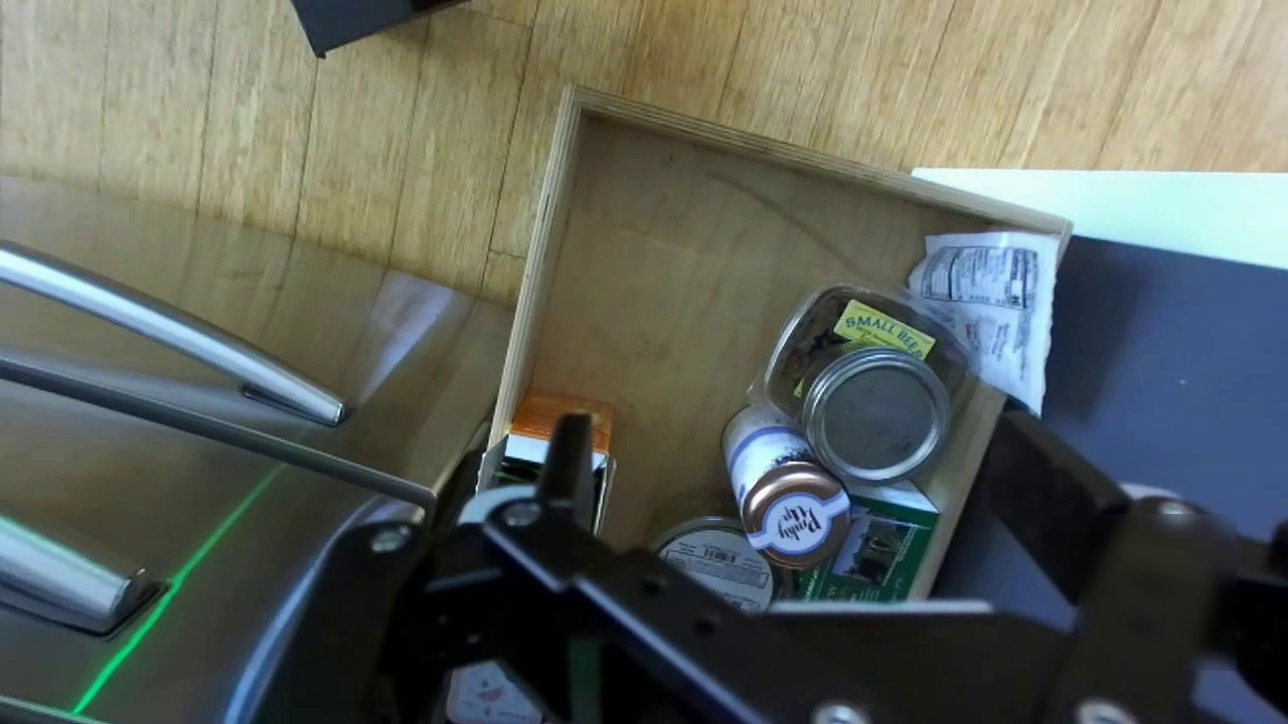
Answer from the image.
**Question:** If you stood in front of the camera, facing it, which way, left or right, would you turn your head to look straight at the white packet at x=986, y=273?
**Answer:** left

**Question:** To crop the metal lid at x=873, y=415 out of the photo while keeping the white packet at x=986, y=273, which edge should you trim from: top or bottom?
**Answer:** bottom

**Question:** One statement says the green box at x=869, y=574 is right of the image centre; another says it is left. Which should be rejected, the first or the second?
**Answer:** the second

